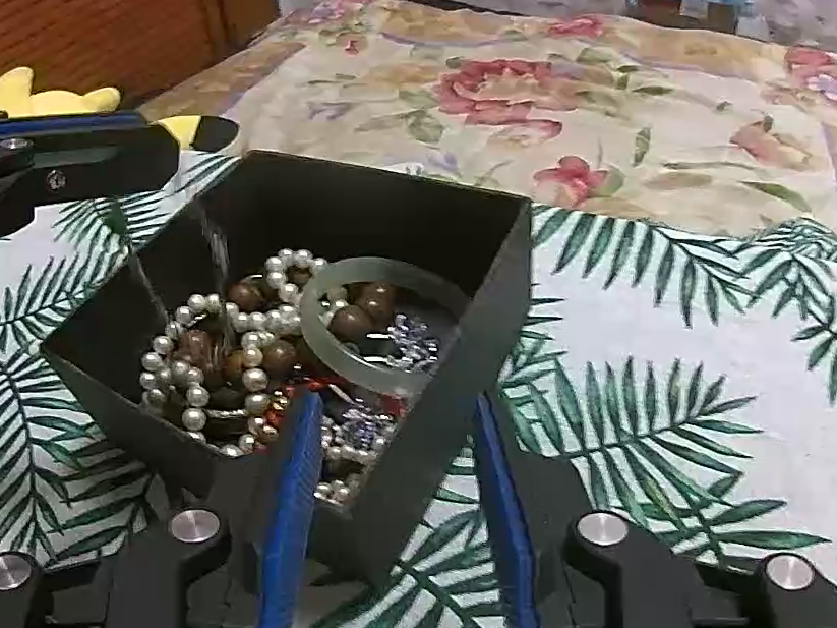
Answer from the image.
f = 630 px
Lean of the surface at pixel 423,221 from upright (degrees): 12°
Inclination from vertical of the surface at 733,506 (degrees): 90°
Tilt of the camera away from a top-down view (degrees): 45°
